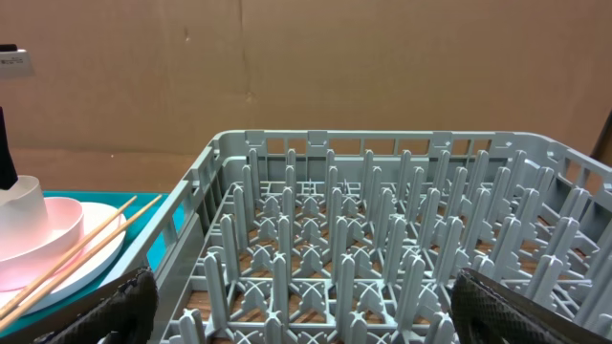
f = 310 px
Direction to move the gripper sideways, away from the round pale pink plate at (97, 210): right.
Looking at the gripper, you'd find the pink bowl at (24, 267) off to the left in this shot.
Keeping the gripper fixed, to line up with it the dish rack at (266, 238) would have to be pushed in this view to the right.
The round pale pink plate at (97, 210) is the target; the vertical direction the pink bowl at (24, 267) needs to travel in the image is up.
